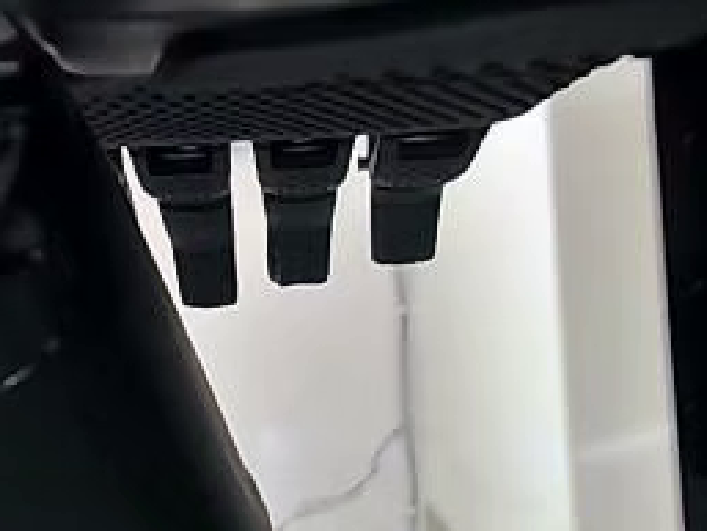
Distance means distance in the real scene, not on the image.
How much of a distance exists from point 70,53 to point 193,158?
70mm

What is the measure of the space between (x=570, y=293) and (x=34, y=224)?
0.985ft

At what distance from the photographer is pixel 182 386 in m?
0.067

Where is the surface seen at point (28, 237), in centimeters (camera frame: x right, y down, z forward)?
(-2.3, -0.2, 5.5)

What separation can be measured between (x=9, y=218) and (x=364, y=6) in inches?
1.08

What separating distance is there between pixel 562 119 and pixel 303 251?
192 mm

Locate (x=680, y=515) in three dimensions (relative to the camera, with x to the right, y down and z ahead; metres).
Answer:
(0.123, 0.097, 0.342)

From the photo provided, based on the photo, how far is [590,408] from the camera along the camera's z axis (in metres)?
0.333

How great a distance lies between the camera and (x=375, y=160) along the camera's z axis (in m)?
0.144

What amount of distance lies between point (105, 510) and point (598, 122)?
0.319 metres

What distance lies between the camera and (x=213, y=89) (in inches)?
2.74

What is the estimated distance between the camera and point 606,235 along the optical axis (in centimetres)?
34.4

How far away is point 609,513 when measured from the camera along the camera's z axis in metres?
0.329

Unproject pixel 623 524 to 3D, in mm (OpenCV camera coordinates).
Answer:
(99, 98, 330)

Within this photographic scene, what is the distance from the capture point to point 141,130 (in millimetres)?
82

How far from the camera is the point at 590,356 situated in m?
0.335

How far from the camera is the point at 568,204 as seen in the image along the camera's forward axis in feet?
1.124
